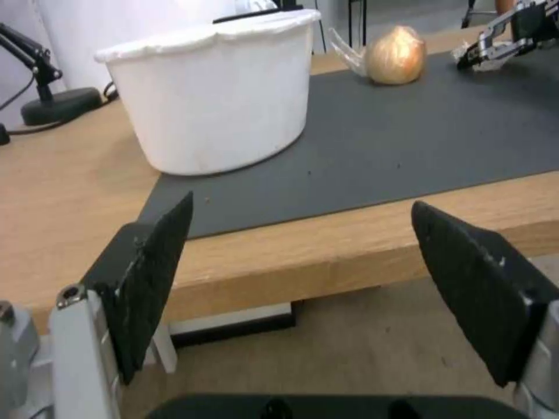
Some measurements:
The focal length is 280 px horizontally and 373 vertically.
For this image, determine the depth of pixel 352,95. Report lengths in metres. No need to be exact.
That's 0.41 metres.

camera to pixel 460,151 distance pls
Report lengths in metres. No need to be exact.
Somewhere near 0.25 metres.

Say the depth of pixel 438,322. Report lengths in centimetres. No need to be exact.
Looks like 105 centimetres.

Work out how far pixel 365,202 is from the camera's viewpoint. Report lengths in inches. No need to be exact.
I'd say 8 inches.

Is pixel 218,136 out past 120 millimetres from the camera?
yes

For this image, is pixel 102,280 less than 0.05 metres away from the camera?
no

